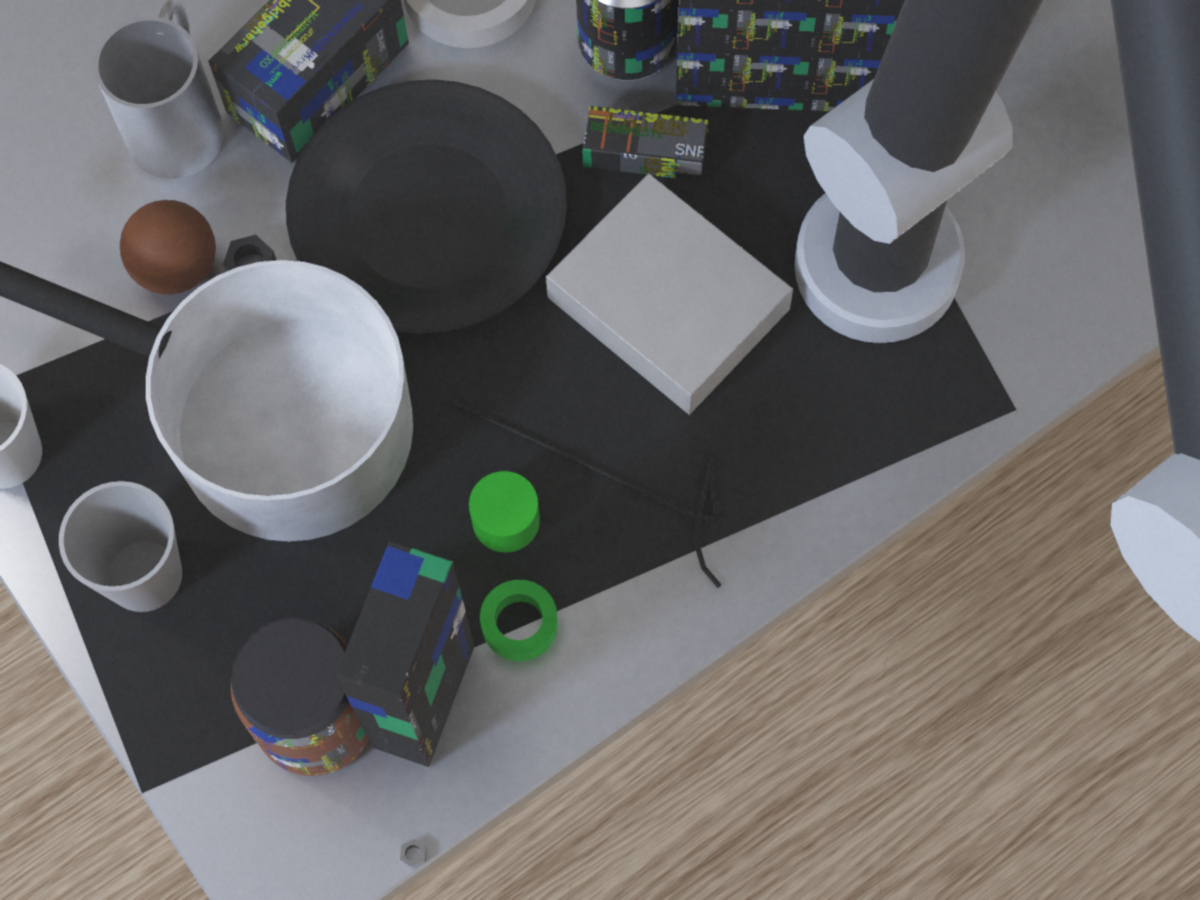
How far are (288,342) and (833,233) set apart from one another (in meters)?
0.39

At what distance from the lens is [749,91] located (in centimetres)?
162.0

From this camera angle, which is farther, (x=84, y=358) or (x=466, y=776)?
(x=84, y=358)

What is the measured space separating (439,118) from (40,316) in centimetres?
31.9

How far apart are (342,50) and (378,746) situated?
49.2 centimetres

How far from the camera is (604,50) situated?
63.57 inches

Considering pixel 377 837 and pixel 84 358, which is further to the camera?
pixel 84 358

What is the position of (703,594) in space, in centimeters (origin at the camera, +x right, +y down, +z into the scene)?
(7.0, 9.8, 151.7)

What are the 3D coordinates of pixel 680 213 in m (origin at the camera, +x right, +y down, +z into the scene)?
(0.057, -0.166, 1.573)

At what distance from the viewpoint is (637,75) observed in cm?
164.2

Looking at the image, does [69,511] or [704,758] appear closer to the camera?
[69,511]

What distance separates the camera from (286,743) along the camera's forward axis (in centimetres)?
138.8

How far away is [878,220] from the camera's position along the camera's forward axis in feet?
4.61

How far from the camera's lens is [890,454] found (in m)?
1.55

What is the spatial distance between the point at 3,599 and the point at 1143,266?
1244 mm

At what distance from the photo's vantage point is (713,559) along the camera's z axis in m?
1.52

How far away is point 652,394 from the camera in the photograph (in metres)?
1.57
